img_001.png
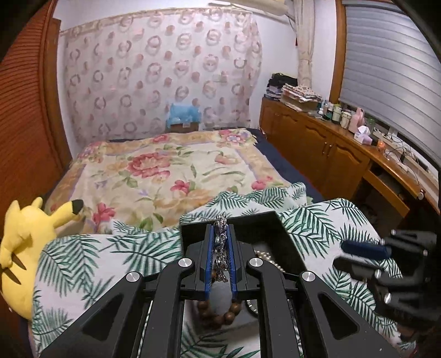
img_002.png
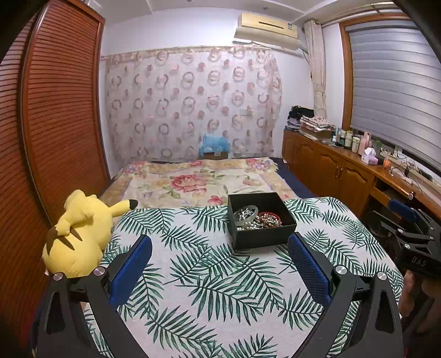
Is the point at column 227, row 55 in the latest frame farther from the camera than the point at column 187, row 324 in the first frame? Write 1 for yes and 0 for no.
1

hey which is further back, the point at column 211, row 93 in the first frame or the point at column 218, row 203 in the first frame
point at column 211, row 93 in the first frame

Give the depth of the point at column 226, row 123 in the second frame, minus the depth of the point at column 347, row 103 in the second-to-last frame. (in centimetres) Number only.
86.5

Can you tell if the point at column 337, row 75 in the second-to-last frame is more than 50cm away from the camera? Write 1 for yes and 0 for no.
1

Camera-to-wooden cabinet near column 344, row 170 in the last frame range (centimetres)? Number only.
121.6

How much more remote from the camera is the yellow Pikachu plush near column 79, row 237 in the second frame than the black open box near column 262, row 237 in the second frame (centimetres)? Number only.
12.4

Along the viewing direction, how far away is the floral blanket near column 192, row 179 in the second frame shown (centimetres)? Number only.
127.2

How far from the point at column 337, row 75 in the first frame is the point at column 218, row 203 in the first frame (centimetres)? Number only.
183.8

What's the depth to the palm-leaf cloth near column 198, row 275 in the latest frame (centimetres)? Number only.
27.8

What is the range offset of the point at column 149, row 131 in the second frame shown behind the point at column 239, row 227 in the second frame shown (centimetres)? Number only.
158.9

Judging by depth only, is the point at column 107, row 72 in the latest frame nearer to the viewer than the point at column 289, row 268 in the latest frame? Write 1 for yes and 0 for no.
0

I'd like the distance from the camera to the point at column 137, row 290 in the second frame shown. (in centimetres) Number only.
23.5

